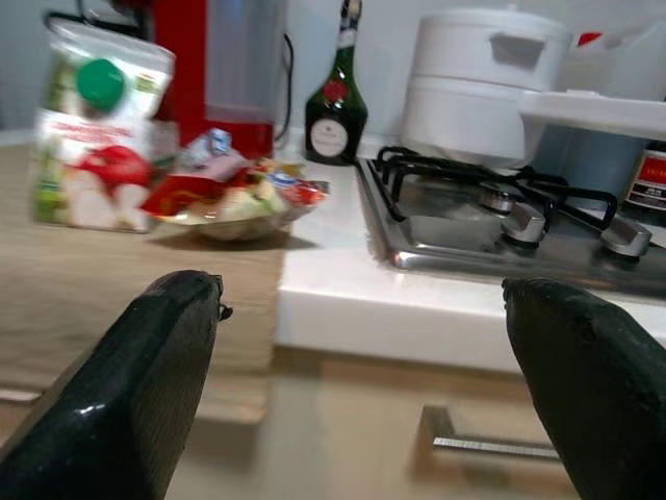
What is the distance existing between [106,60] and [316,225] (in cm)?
17.7

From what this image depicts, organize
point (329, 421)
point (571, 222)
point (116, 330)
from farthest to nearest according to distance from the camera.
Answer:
1. point (571, 222)
2. point (329, 421)
3. point (116, 330)

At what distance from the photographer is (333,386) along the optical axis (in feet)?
0.850

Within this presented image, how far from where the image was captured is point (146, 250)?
0.238 metres

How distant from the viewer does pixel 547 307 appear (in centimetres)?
8.3

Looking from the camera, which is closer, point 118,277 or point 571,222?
point 118,277

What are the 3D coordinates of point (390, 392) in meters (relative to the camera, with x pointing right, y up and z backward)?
(0.037, -0.091, -0.259)

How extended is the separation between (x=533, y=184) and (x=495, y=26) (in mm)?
187

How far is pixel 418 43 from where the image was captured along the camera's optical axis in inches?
21.73

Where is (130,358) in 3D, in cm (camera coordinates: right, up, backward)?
(-3.0, -1.7, -6.2)

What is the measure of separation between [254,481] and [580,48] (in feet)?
2.320

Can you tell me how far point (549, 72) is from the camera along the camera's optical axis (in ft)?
1.603

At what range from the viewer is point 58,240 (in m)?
0.236

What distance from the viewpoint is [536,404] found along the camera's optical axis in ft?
0.294

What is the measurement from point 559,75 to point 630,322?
0.536 metres

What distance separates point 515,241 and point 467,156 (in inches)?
9.86

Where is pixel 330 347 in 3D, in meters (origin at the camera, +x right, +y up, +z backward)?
(-0.001, -0.057, -0.236)

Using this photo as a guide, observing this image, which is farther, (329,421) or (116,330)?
(329,421)

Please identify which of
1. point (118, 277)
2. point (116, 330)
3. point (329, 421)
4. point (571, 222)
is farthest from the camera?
point (571, 222)

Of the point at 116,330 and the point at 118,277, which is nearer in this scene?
the point at 116,330

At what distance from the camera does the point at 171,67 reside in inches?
10.58

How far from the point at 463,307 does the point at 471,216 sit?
18.6cm

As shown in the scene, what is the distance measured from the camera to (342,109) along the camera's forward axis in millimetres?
624
